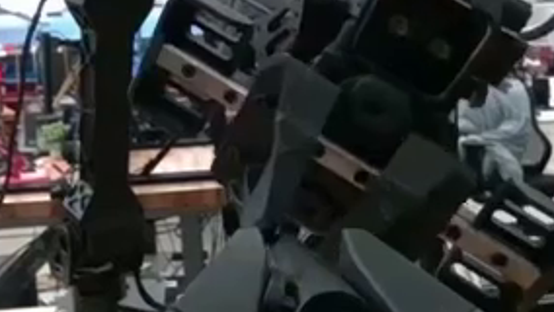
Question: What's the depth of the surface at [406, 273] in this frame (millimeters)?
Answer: 87 millimeters

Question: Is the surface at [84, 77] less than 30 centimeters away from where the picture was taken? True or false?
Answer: false

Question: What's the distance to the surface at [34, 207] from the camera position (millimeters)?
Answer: 1571 millimeters

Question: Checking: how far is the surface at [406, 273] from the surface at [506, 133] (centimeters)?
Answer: 368.6 centimeters

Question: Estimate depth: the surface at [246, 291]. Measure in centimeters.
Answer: 8.0 centimeters

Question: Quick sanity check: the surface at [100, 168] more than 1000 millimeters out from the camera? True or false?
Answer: false

